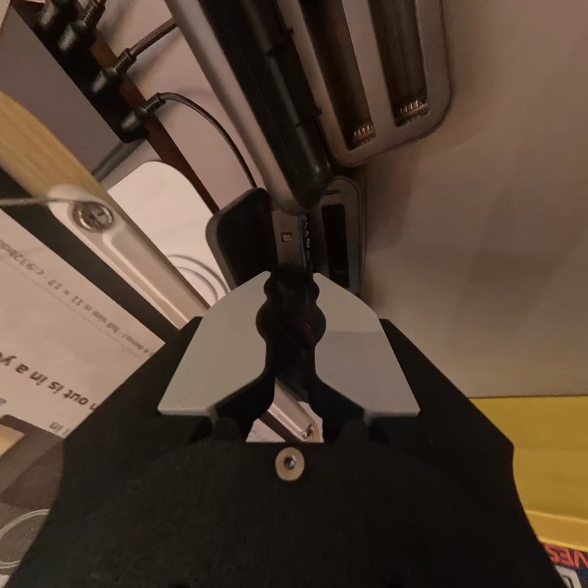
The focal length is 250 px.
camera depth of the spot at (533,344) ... 0.211 m
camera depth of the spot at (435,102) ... 0.089 m
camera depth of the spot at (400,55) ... 0.089 m
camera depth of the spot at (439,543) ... 0.040 m
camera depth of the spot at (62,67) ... 0.135 m
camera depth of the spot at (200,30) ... 0.061 m
